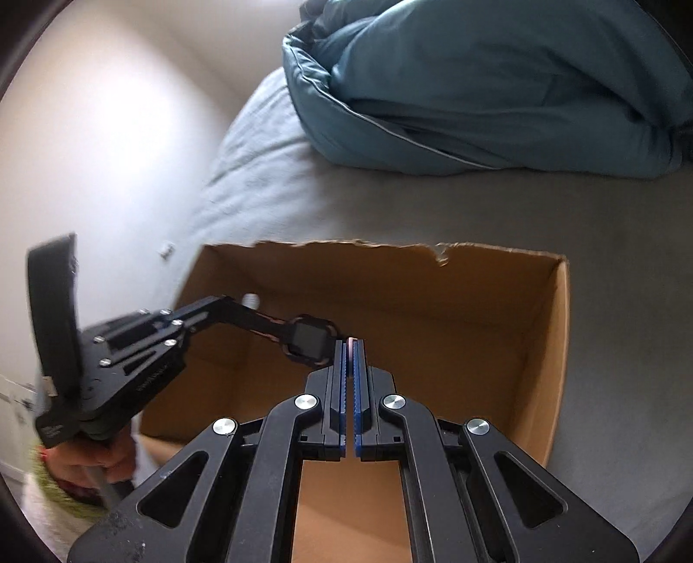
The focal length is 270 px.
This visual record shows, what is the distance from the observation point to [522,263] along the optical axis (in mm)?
118

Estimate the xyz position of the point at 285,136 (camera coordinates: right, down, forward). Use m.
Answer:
(-0.150, -0.326, 0.507)

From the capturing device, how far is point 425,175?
0.312 m

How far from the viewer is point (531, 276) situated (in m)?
0.124

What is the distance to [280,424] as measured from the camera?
66mm

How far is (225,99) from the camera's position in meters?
1.377

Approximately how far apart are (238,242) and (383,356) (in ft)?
0.992

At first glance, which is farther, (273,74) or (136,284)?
(136,284)

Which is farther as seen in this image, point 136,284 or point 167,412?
point 136,284

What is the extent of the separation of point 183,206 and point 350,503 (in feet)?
5.000

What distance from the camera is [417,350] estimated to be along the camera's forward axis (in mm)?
220

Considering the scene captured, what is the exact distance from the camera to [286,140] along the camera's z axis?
0.499m

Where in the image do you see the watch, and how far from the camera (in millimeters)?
(309,338), 231 millimeters

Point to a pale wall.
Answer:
(107,129)

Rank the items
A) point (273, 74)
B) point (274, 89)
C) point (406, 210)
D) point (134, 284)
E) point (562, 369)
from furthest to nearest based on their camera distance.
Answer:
point (134, 284) → point (273, 74) → point (274, 89) → point (406, 210) → point (562, 369)

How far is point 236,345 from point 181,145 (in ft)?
4.915

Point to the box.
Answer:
(557, 347)

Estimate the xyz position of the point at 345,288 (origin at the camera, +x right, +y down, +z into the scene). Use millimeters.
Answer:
(-7, 3, 232)

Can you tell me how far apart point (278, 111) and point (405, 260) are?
0.648m

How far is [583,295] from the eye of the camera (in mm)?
172
